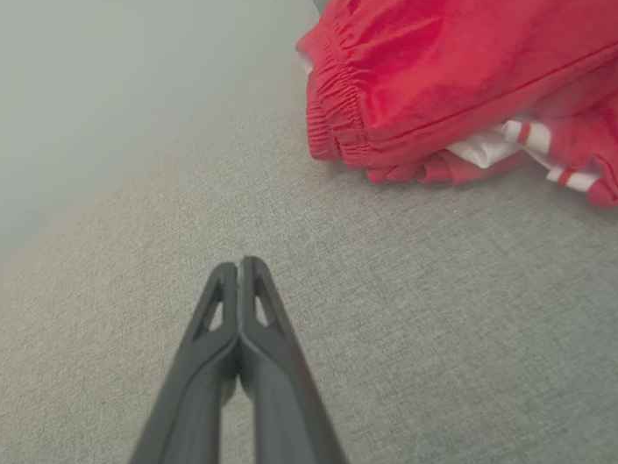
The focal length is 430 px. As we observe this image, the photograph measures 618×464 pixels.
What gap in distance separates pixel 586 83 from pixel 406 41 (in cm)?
7.6

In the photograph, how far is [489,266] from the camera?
188mm

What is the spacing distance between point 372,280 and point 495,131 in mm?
84

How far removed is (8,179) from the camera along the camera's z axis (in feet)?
2.21

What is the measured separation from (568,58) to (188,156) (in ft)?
0.93

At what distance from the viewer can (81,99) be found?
0.64 meters

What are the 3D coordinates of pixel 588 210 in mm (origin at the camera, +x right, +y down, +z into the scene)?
(106, -9, 184)

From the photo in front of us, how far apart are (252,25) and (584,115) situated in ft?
1.89

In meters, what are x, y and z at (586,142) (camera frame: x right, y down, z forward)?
(0.107, -0.035, 0.184)

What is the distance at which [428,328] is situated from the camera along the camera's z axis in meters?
0.18

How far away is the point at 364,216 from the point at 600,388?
0.11 meters

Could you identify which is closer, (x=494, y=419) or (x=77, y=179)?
(x=494, y=419)

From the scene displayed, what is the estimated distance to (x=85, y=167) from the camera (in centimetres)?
70.4

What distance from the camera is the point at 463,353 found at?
0.569 feet

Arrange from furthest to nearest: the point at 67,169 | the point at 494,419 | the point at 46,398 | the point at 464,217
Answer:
the point at 67,169 > the point at 46,398 > the point at 464,217 > the point at 494,419

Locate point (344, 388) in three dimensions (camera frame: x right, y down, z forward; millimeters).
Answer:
(13, 62, 183)

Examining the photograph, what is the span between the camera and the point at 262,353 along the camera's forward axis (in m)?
0.08

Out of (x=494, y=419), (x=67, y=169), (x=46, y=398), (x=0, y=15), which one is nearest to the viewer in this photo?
(x=494, y=419)

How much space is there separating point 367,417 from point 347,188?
0.12 meters

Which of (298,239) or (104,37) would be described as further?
(104,37)

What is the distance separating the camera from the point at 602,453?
0.469 ft

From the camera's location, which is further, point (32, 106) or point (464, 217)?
point (32, 106)

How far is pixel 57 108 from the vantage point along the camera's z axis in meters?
0.63
